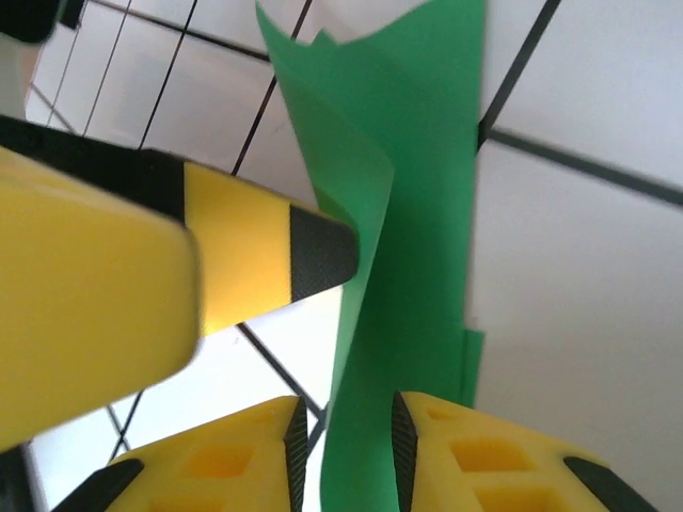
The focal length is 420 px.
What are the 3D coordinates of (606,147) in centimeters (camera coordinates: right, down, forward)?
(6.1, -2.6, 9.6)

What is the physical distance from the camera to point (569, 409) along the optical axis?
94 millimetres

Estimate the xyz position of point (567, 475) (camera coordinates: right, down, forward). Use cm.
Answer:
(3.2, 3.0, 5.9)

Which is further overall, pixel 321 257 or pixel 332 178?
pixel 332 178

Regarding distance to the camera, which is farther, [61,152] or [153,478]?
[61,152]

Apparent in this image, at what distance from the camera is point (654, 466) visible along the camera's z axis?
0.272 ft

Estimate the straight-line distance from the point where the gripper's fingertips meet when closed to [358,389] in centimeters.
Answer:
3.6

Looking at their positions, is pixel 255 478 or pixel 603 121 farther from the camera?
pixel 603 121

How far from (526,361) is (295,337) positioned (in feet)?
0.257

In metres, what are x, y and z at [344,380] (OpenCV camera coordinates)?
(0.001, 0.038, 0.132)

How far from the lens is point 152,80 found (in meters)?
0.255

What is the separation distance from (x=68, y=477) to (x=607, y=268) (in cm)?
30.4

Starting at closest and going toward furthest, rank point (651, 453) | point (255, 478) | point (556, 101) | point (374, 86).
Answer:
point (255, 478) → point (651, 453) → point (556, 101) → point (374, 86)

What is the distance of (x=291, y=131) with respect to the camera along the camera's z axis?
16.6 cm

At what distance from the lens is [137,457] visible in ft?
0.216

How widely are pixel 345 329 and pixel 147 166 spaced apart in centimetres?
8.3

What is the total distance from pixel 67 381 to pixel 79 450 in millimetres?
271

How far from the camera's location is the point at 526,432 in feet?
0.232

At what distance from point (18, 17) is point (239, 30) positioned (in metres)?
0.116

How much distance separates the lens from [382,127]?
0.137 metres

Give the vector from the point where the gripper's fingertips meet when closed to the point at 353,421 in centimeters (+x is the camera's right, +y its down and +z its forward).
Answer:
(0.2, 1.4, 3.4)

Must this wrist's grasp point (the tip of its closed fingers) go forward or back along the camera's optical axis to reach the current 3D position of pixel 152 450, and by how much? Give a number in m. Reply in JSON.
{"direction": "back", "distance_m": 0.025}

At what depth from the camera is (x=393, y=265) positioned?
127mm

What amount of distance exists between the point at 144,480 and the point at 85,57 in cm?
38.9

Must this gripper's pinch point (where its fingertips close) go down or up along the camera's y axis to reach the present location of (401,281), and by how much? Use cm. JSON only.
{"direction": "up", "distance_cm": 2.8}

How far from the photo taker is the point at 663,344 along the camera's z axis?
8.5 cm

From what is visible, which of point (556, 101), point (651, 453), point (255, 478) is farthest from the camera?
point (556, 101)
